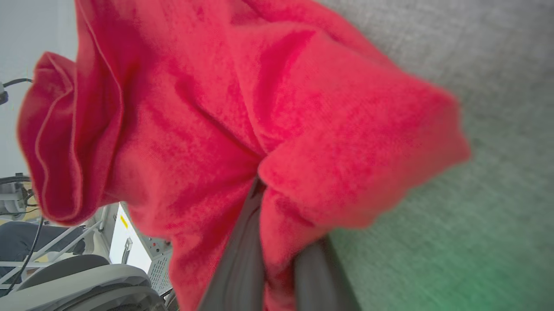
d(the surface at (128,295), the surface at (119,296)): 13 millimetres
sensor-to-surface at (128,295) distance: 262 millimetres
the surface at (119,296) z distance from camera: 250 millimetres
